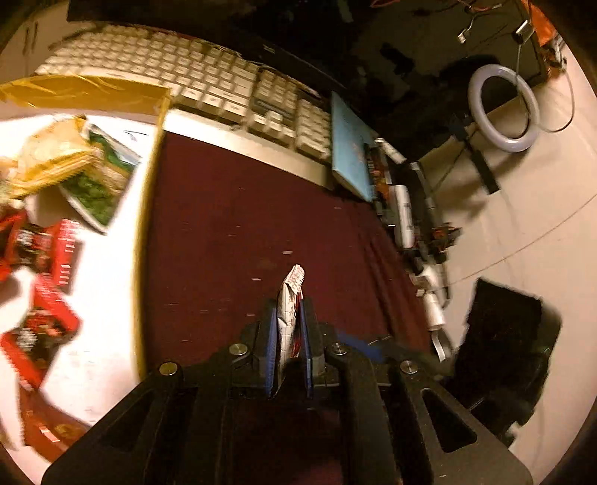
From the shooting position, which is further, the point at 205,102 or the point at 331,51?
the point at 331,51

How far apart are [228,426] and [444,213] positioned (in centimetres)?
43.1

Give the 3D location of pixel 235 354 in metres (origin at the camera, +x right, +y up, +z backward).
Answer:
(-0.019, -0.041, -0.078)

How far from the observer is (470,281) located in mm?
283

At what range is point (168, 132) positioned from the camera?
17.1 centimetres

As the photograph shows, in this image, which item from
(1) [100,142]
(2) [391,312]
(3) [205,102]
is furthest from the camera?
(2) [391,312]

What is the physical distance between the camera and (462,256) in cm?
30.3

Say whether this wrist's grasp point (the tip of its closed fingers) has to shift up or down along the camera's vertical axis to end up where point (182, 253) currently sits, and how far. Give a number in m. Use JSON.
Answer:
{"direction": "up", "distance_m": 0.029}

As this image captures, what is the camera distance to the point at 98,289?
99 mm

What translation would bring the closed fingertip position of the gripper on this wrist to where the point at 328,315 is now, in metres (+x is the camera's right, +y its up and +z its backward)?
(0.037, -0.026, -0.061)

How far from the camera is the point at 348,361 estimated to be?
0.073 metres

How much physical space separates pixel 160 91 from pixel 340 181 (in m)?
0.212

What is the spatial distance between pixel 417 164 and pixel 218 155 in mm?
303

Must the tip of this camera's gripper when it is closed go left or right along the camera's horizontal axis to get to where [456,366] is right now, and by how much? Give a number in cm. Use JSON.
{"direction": "right", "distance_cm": 13.8}

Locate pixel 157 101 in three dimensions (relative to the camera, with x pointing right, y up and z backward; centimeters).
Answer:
(-11.2, 12.4, -14.9)

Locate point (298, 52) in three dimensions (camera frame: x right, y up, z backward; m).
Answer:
(0.017, 0.275, -0.245)

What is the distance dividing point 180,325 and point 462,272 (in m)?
0.396

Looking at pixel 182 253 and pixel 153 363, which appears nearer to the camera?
pixel 153 363

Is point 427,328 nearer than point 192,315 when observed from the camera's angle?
No

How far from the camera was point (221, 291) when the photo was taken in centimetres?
14.8

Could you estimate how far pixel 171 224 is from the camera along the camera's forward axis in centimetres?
14.5

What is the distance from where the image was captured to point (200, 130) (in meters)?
0.191

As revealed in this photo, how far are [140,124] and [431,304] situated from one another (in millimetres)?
421

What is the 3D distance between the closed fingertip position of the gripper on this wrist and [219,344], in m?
0.050

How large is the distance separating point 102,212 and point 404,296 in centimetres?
32.0

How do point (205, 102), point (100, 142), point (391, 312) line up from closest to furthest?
1. point (100, 142)
2. point (205, 102)
3. point (391, 312)

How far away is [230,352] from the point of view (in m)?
0.078
